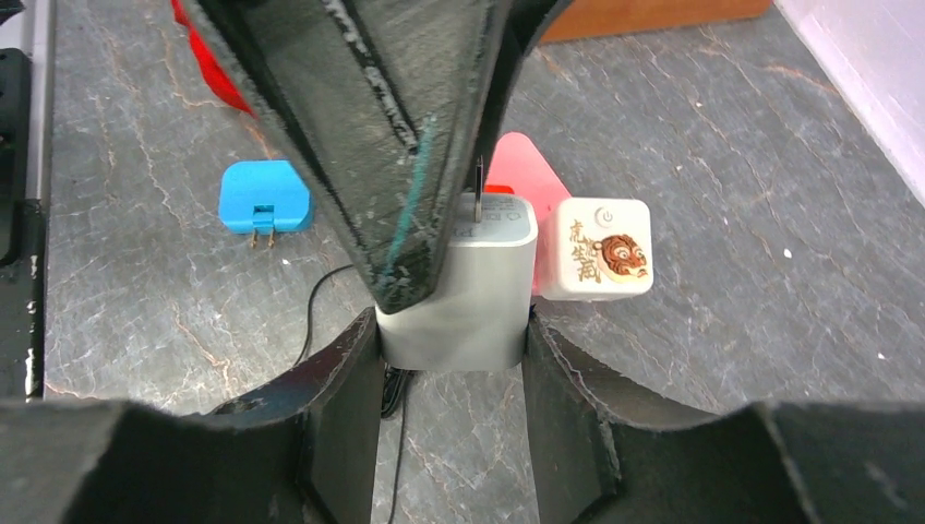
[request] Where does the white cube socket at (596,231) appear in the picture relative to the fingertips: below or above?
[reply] above
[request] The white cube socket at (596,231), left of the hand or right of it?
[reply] right
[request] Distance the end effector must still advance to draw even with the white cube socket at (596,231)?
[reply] approx. 104 mm
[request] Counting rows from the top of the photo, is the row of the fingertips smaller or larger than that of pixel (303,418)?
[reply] smaller
